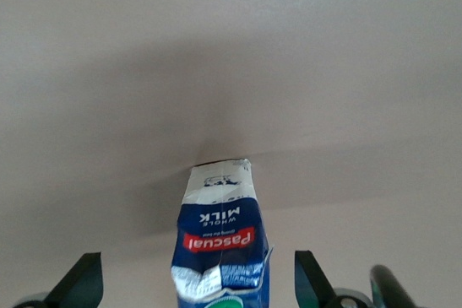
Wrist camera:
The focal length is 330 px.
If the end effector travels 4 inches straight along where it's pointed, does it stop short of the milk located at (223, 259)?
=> no
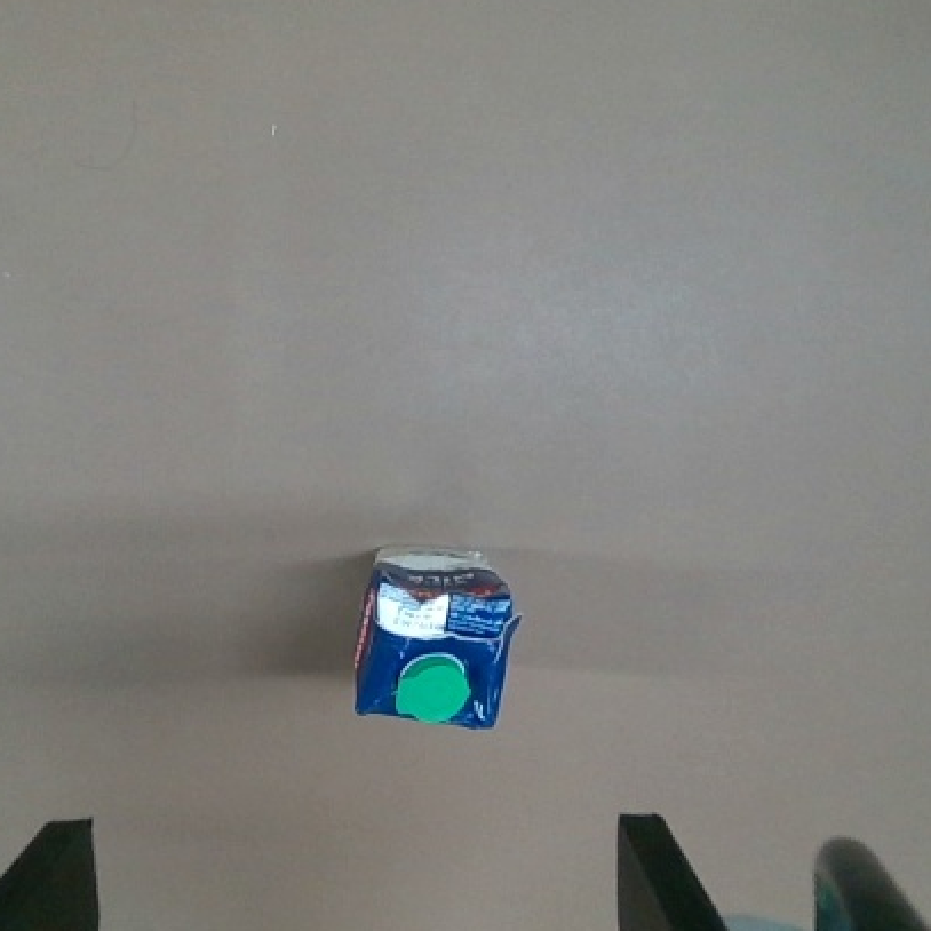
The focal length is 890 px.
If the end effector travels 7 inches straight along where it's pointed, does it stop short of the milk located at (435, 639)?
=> yes
